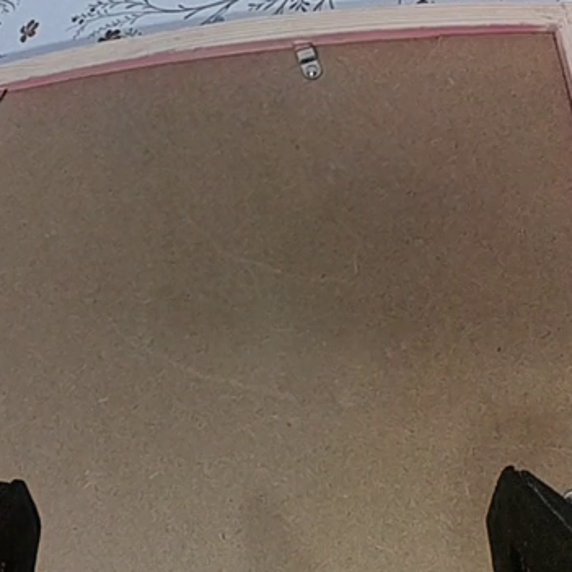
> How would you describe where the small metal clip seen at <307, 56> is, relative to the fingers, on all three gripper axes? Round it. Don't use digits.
Right: two centimetres, up: six centimetres and forward: twenty centimetres.
